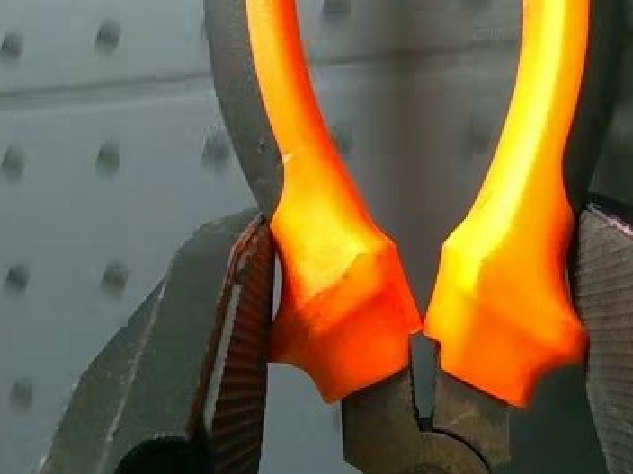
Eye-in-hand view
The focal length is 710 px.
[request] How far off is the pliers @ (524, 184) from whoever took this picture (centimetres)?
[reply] 8.2 centimetres
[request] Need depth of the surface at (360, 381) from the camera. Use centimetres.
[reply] 8.7 centimetres
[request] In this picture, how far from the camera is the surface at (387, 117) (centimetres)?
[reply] 14.7 centimetres
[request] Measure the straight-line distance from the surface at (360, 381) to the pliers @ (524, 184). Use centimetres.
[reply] 3.1 centimetres
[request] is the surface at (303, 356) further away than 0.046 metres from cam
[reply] yes
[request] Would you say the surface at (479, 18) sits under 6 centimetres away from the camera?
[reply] no
